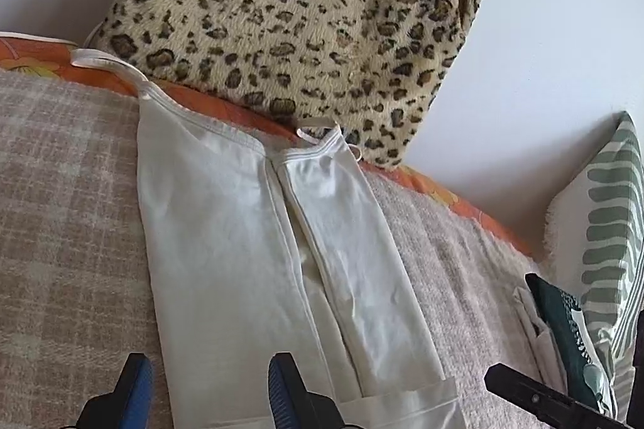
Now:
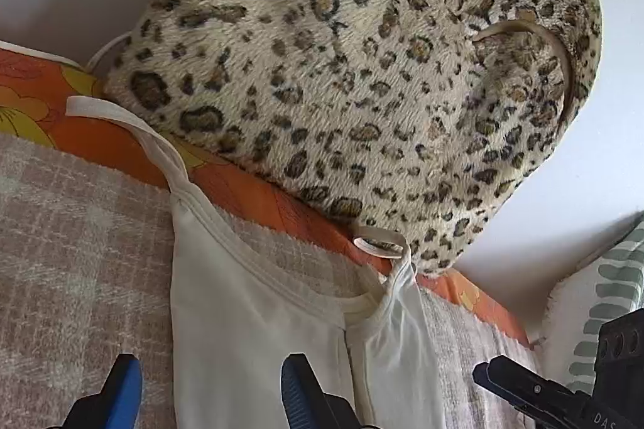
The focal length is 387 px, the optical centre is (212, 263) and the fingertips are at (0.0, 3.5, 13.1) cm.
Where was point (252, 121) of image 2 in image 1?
[194, 53]
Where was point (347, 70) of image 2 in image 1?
[254, 8]
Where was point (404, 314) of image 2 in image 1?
[335, 164]
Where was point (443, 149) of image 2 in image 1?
[356, 54]
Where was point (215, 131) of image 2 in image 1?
[171, 64]
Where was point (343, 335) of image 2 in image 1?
[269, 162]
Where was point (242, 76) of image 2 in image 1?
[182, 26]
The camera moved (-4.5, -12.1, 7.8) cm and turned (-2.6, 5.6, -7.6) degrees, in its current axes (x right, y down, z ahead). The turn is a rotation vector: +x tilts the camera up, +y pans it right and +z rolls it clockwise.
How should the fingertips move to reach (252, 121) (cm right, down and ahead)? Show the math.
Same point in image 1: (194, 53)
Lens distortion: too large to triangulate
Estimated depth ≈ 23.0 cm
Right of the camera ≈ 2.5 cm
Down from the camera ≈ -8.9 cm
Offset = (right, down, depth) − fingertips = (2.5, -8.9, 23.0) − (0.0, 3.5, 13.1) = (2.5, -12.4, 9.9) cm
Between the fingers? no
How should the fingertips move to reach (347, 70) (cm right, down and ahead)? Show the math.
Same point in image 1: (254, 8)
Lens distortion: large, but it mostly cancels out here
Without the rotation = (254, 8) rotated by (2.6, -5.6, 7.6) degrees = (252, -10)
Shift in x = 252 − 347 = -95 px
Pixels from centre = 252 − 212 = 40 px
Depth = (focal length × move right − pixels from centre × move ahead) / shift = (387 × (-4.5) − 40 × 7.8) / (-95) = (-1741.5 − 312) / (-95) = -2053.5 / (-95) = 21.6 cm
Right of the camera ≈ 8.7 cm
Down from the camera ≈ -12.4 cm
Offset = (right, down, depth) − fingertips = (8.7, -12.4, 21.6) − (0.0, 3.5, 13.1) = (8.7, -15.9, 8.5) cm
Between the fingers? no
